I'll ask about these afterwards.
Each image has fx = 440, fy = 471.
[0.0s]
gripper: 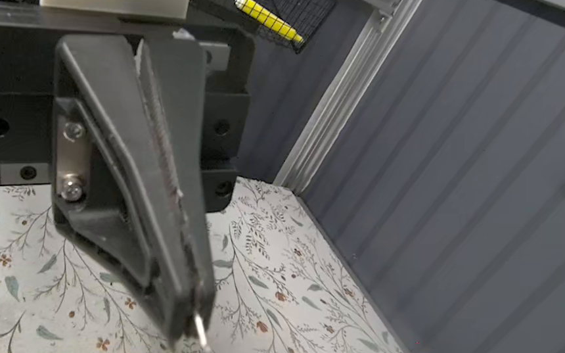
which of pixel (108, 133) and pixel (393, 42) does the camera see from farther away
pixel (393, 42)
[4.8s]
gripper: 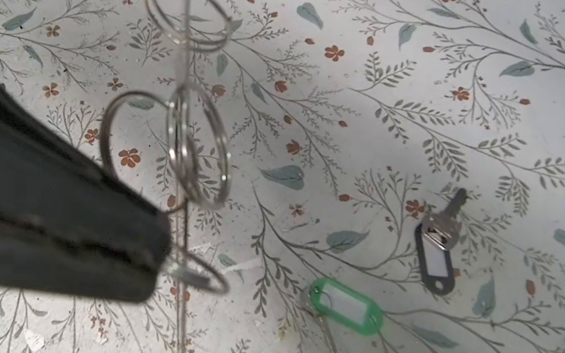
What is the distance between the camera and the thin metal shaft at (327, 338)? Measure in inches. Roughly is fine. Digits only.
12
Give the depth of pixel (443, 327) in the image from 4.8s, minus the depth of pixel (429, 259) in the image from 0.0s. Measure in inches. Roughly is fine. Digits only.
-16
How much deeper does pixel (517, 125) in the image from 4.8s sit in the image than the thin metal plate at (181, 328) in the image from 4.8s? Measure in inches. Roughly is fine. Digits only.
5
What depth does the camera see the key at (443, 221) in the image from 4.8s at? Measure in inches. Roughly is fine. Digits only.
14
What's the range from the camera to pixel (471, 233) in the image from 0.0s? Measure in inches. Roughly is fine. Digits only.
27
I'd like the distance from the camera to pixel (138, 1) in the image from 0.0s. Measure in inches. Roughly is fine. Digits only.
6
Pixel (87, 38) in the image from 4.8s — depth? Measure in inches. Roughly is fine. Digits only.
15
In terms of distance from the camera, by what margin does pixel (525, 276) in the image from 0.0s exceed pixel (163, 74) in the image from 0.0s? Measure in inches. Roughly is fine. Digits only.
20
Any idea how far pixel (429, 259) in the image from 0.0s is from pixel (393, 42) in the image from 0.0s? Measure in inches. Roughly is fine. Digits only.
14
